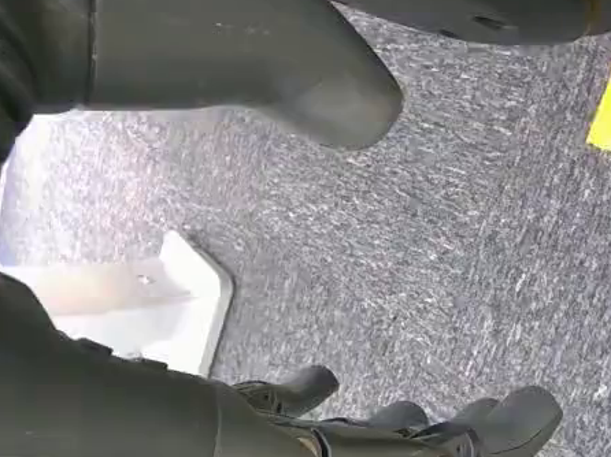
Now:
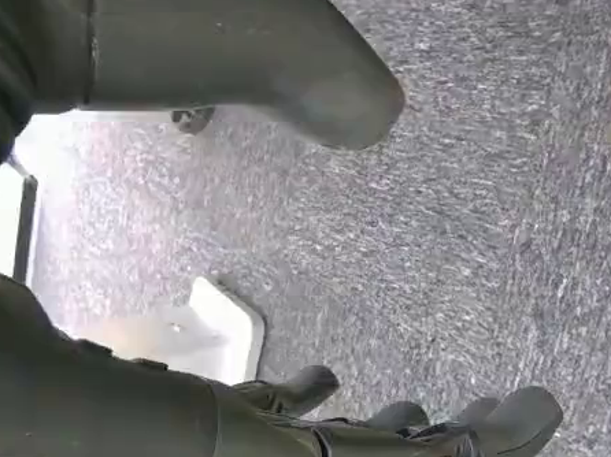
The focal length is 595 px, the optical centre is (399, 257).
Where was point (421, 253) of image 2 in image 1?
[390, 233]
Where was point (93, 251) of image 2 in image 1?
[66, 191]
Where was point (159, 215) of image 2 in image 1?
[135, 163]
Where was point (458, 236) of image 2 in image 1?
[428, 220]
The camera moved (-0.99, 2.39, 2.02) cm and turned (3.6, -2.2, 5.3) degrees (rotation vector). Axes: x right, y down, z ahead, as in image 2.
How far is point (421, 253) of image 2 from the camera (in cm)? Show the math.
In image 1: (390, 233)
Lens distortion: small
Corrected for the turn = (390, 233) rotated by (-3.6, 2.2, -5.3) degrees = (412, 270)
Shift in y = 270 - 253 = 17 px
Pixels from centre = 270 - 257 = 13 px
Depth = (focal length * move down - pixels from centre * move ahead) / shift = (595 * 2.39 - 13 * 2.02) / 17 = (1422.05 - 26.26) / 17 = 1395.79 / 17 = 82.1 cm
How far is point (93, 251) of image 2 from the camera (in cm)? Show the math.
In image 1: (66, 191)
Lens distortion: small
Corrected for the turn = (66, 191) rotated by (-3.6, 2.2, -5.3) degrees = (94, 259)
Shift in y = 259 - 251 = 8 px, too small to triangulate
Depth: about 178.3 cm
